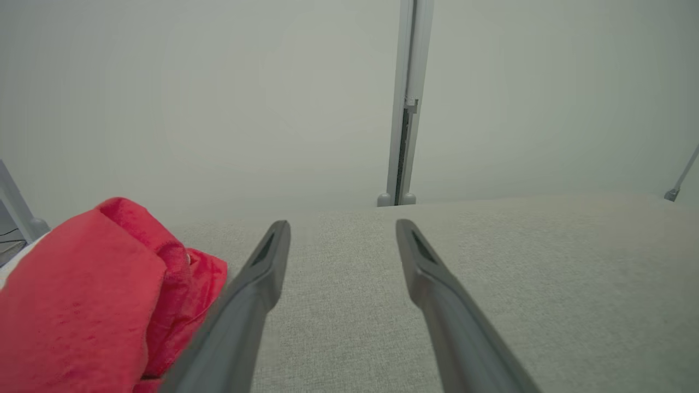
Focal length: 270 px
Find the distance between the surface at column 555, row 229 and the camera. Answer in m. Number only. 0.385
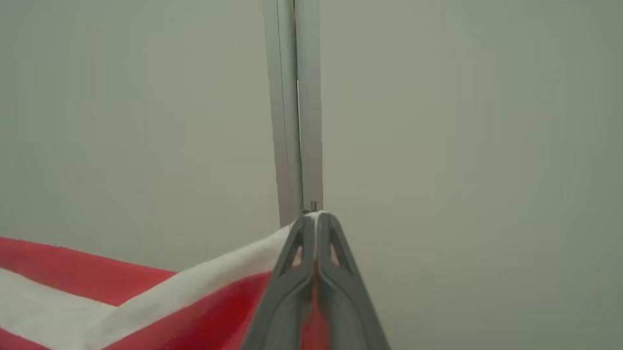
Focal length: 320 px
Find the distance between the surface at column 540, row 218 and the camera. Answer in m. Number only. 0.396
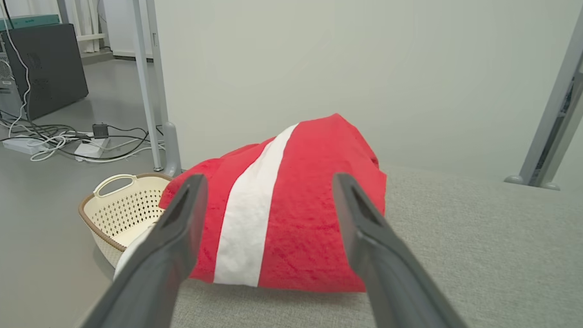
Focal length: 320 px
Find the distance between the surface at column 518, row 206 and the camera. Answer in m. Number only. 0.407
